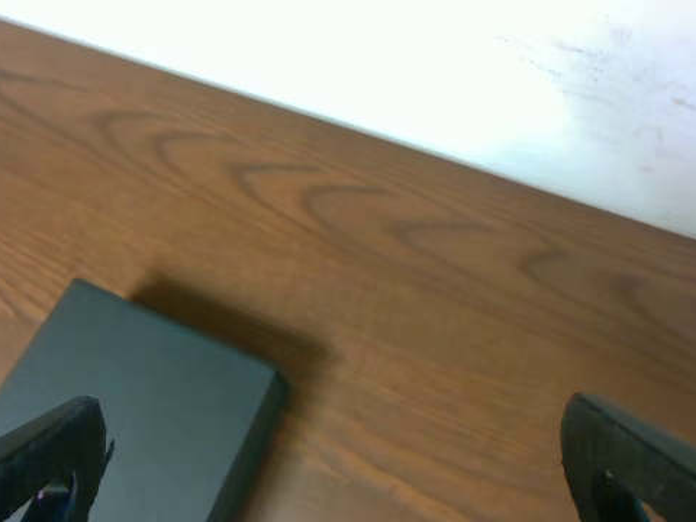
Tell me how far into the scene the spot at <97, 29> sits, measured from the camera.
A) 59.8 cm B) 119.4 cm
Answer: A) 59.8 cm
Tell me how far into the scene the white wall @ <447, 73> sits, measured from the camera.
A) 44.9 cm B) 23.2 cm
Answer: A) 44.9 cm
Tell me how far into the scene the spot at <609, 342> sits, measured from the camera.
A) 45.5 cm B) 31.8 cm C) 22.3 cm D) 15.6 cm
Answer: A) 45.5 cm
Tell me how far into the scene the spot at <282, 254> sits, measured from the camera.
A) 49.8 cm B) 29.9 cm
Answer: A) 49.8 cm
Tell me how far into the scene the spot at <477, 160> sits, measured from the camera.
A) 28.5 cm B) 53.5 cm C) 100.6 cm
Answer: B) 53.5 cm
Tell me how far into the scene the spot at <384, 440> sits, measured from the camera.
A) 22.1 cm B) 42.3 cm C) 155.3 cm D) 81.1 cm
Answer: B) 42.3 cm
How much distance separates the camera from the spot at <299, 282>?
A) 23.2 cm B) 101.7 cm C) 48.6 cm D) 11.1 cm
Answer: C) 48.6 cm
